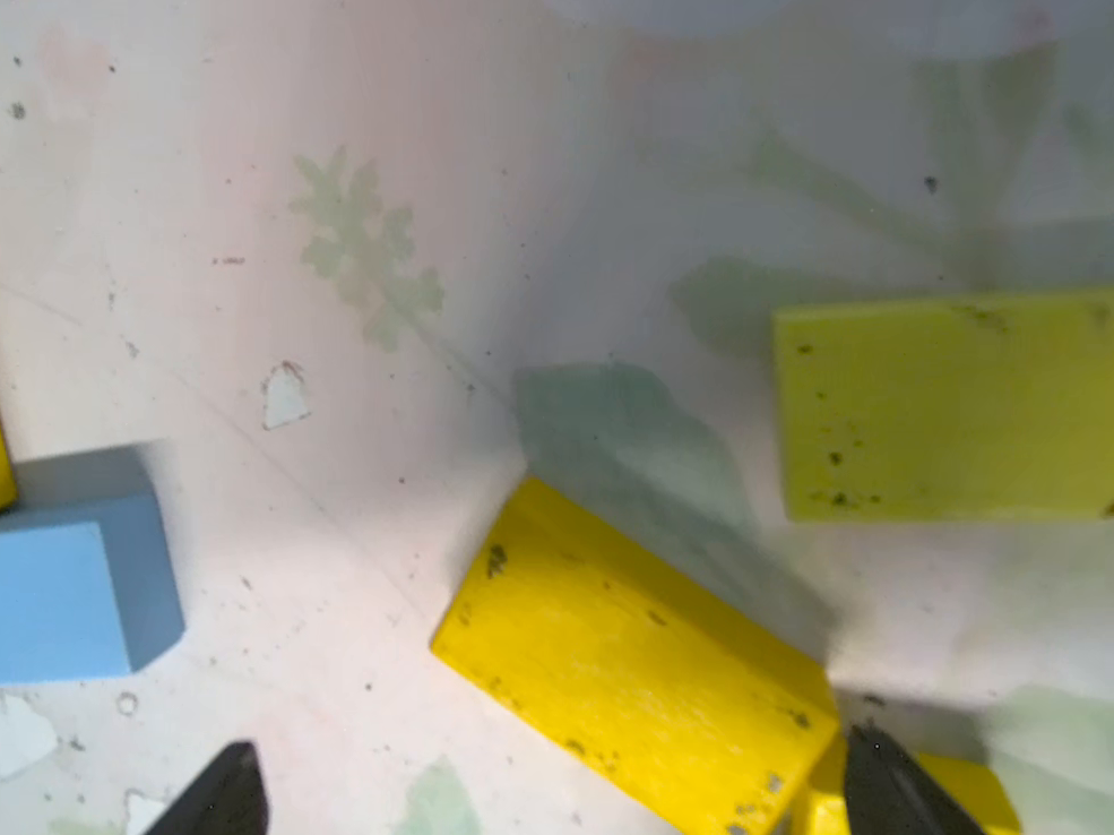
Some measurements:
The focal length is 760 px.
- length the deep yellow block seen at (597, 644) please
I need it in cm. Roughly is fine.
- Around 6 centimetres long.
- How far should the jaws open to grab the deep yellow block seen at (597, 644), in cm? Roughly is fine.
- I'd say 3 centimetres.
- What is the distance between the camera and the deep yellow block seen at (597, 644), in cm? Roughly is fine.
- Close to 12 centimetres.
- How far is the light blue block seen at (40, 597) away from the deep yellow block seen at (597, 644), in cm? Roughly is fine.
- About 10 centimetres, straight-line.
